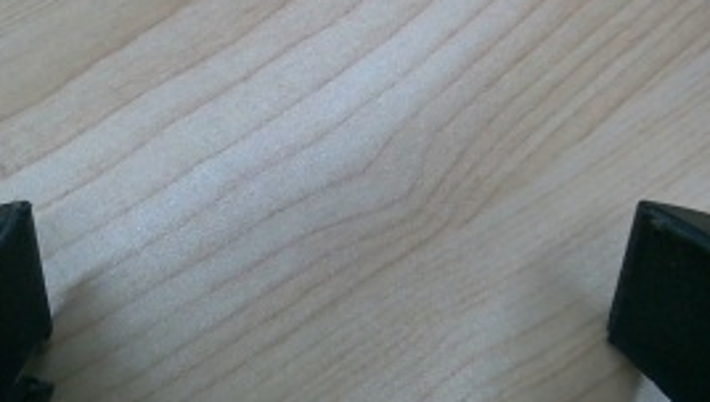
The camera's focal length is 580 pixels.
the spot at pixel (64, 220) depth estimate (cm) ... 9.6
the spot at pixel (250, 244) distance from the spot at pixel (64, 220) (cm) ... 3.3
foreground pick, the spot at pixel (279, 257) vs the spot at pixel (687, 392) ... spot at pixel (687, 392)
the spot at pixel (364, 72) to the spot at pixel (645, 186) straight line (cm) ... 5.6
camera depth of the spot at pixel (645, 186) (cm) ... 11.2
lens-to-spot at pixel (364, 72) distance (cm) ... 11.7
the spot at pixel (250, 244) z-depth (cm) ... 9.8
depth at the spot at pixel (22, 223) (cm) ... 7.5
